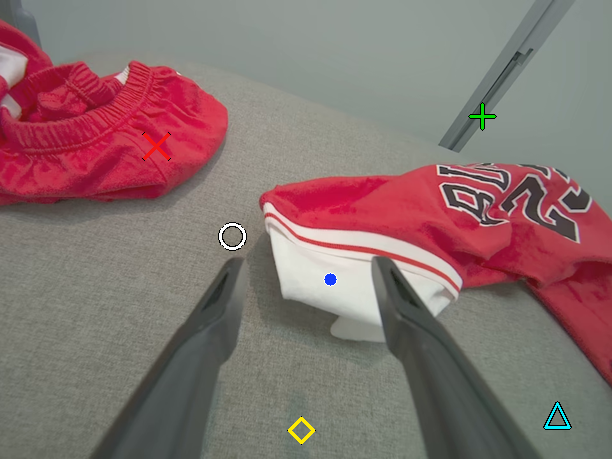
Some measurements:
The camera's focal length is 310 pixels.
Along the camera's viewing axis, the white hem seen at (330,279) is 16.1 centimetres out.
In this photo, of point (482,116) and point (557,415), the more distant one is point (482,116).
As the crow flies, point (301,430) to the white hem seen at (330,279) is 7.5 centimetres.
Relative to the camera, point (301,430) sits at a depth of 15.6 centimetres.
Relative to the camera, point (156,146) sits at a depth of 20.4 centimetres.
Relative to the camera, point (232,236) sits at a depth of 21.2 centimetres.
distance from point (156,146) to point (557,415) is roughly 32.0 centimetres
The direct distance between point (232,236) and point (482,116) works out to 69.5 centimetres.
